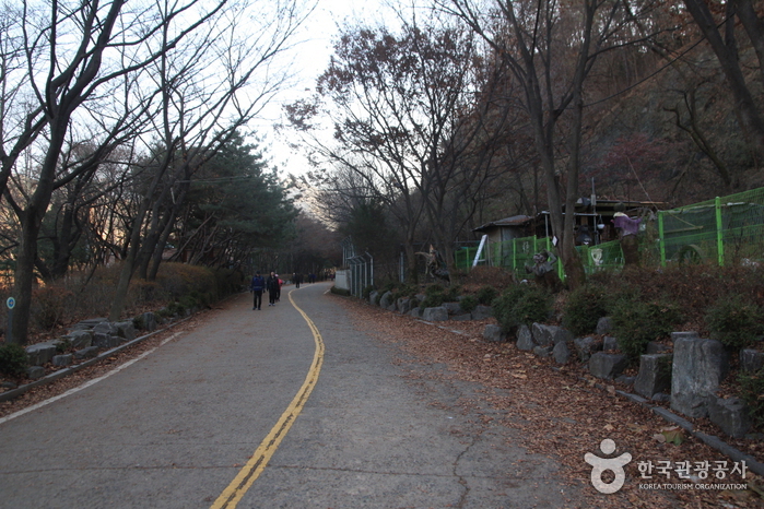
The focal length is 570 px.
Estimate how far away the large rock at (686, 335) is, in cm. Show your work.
Edge pixels: (670, 338), (697, 332)
Actual span ≈ 33.6 cm
Apparent span = √((697 − 670)² + (338 − 332)²) = 28 px
Distance = focal length × actual span ÷ apparent span = 570 × 33.6 ÷ 28 = 684.0 cm
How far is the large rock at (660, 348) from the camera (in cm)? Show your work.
Edge pixels: (646, 347), (671, 347)
Actual span ≈ 31.8 cm
Apparent span = 671 − 646 = 25 px
Distance = focal length × actual span ÷ apparent span = 570 × 31.8 ÷ 25 = 725.0 cm
